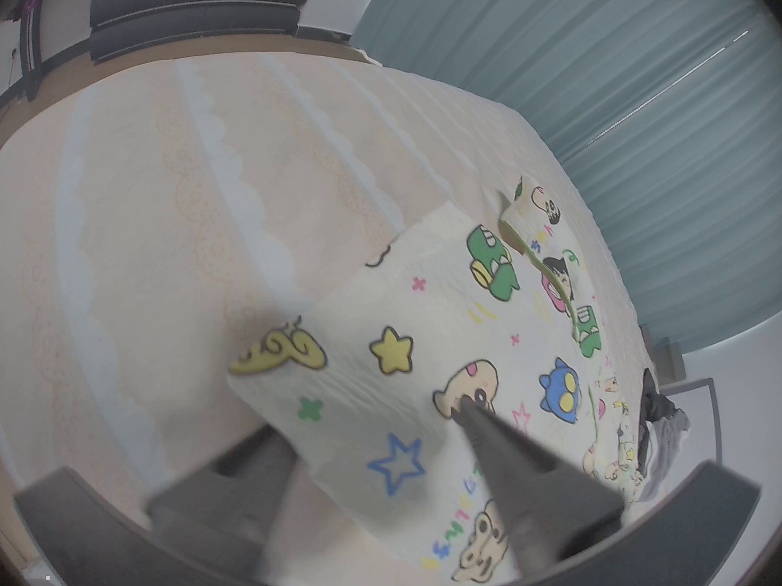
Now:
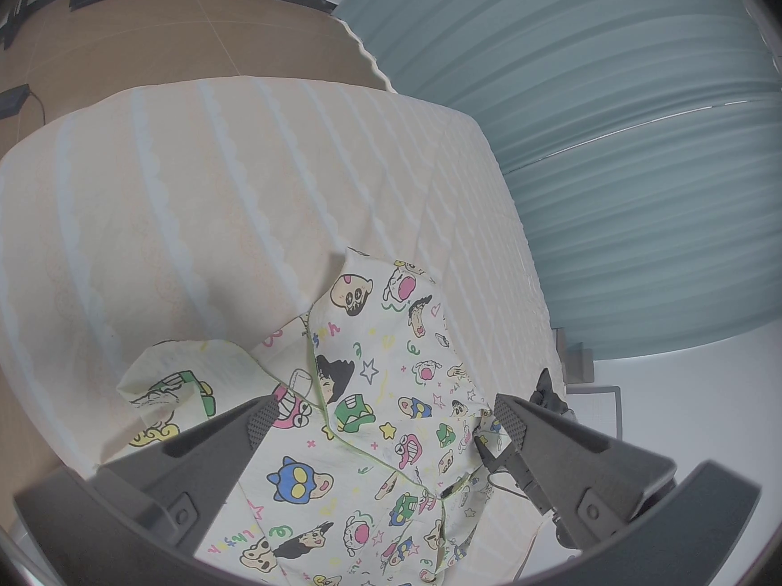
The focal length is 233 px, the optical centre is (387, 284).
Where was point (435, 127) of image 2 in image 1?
[494, 115]
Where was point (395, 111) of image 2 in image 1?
[456, 96]
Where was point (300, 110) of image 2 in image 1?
[372, 81]
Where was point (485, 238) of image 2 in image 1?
[573, 223]
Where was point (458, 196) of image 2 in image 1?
[539, 178]
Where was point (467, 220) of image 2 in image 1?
[554, 202]
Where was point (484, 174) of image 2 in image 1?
[548, 162]
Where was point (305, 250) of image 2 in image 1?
[426, 212]
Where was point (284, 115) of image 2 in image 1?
[358, 82]
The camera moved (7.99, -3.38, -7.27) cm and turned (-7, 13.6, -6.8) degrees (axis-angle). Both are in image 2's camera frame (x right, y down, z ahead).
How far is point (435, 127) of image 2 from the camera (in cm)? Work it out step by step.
In image 1: (494, 115)
Lens distortion: too large to triangulate
Estimated depth: about 55.2 cm
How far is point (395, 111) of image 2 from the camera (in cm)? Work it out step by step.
In image 1: (456, 96)
Lens distortion: too large to triangulate
Estimated depth: about 42.4 cm
